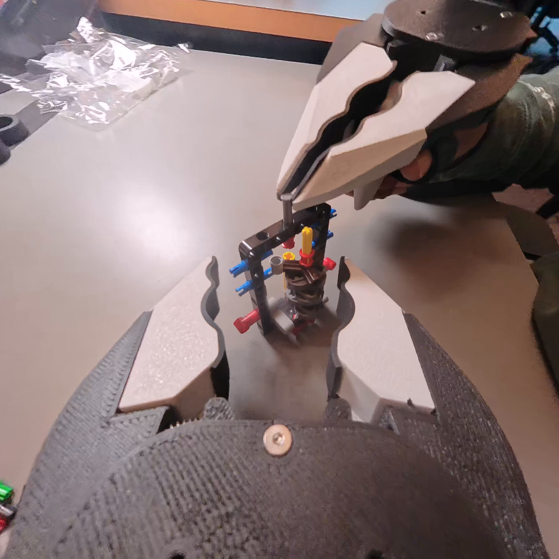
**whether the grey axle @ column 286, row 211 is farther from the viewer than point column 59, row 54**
no

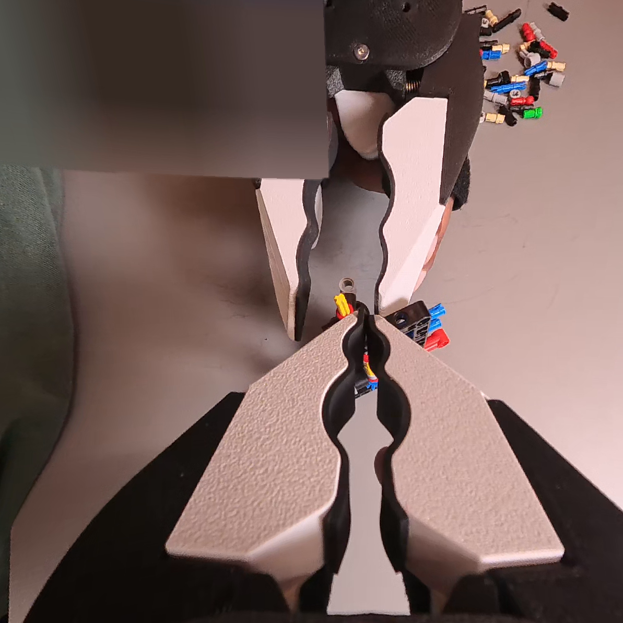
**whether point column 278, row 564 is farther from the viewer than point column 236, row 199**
no

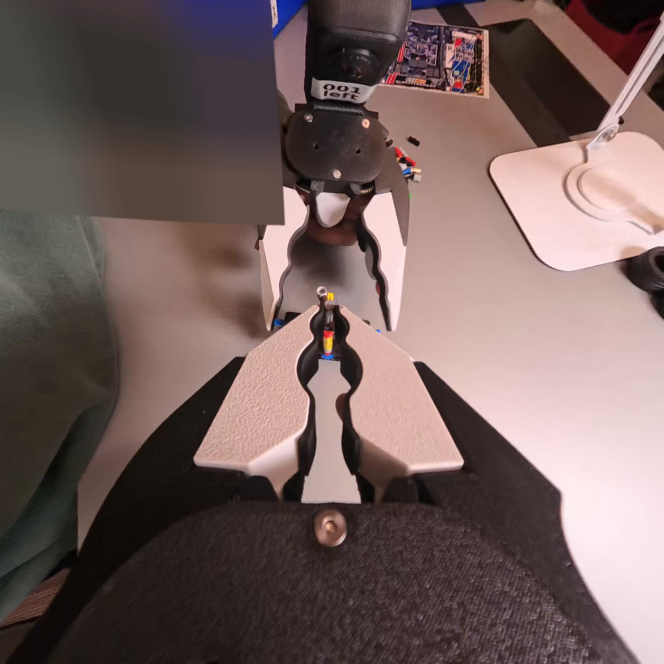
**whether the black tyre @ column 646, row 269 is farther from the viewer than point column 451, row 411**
yes

